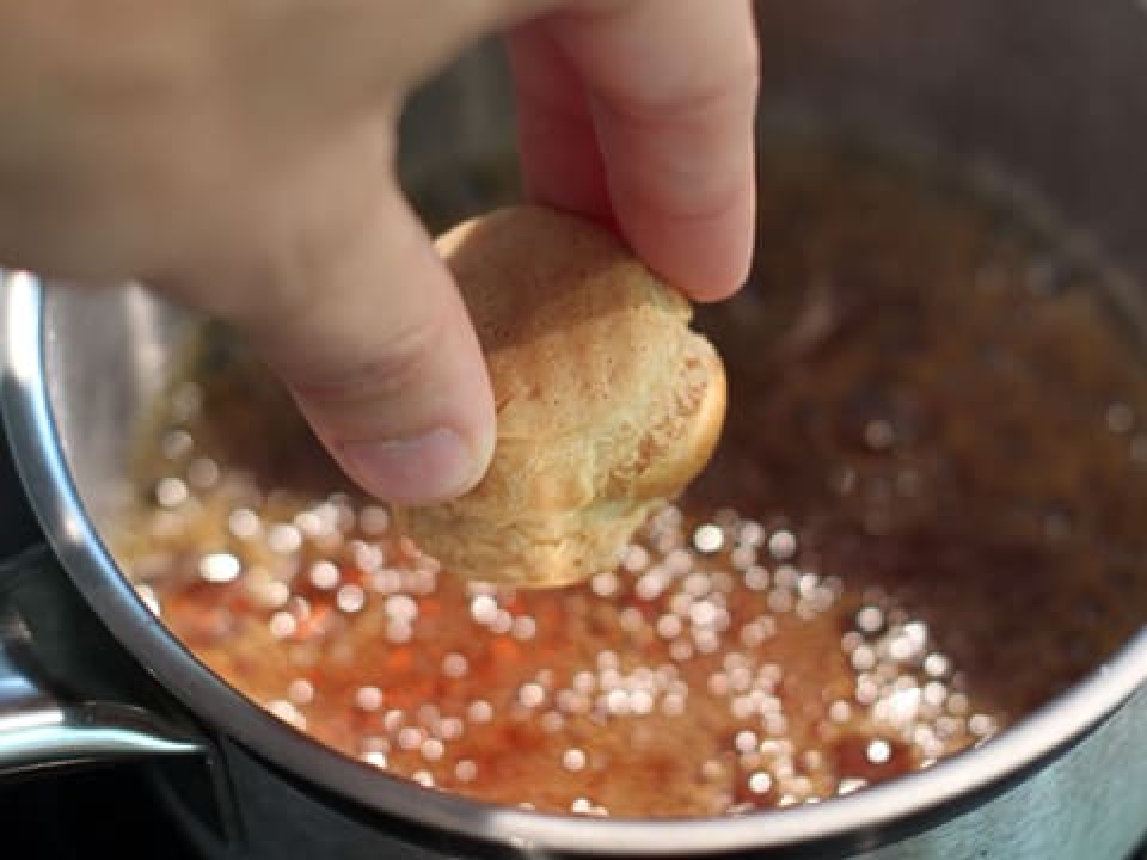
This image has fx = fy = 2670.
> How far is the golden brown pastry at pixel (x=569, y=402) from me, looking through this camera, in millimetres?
317
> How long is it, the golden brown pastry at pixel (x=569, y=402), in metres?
0.044
